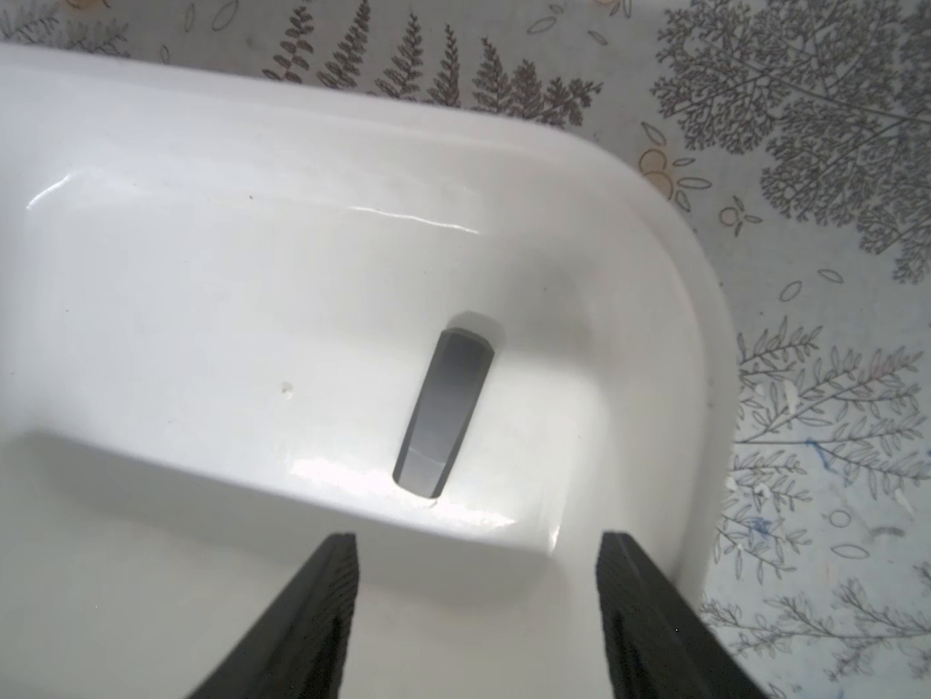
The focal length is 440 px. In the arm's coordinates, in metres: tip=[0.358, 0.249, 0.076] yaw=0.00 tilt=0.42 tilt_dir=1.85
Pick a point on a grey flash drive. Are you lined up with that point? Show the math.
Grey flash drive: at (442, 413)
Spot straight below the gripper: (500, 453)
Gap right in the picture ≈ -0.020 m
Gap up in the picture ≈ 0.014 m
Picture right, in the arm's axes = (cos(yaw), sin(yaw)) = (cos(0.00), sin(0.00)) = (1.000, 0.000)
Picture up, in the arm's axes = (-sin(yaw), cos(yaw)) = (0.000, 1.000)
Move = gap right × picture right + gap up × picture up = -0.020 × (1.000, 0.000) + 0.014 × (0.000, 1.000) = (-0.020, 0.014) m
Target = tip + move = (0.358, 0.249) + (-0.020, 0.014) = (0.338, 0.263) m
Length of the move = √((-0.020)² + 0.014²) = 0.024 m
Lined up (within 0.02 m)? 0.024 ≥ 0.02, so no
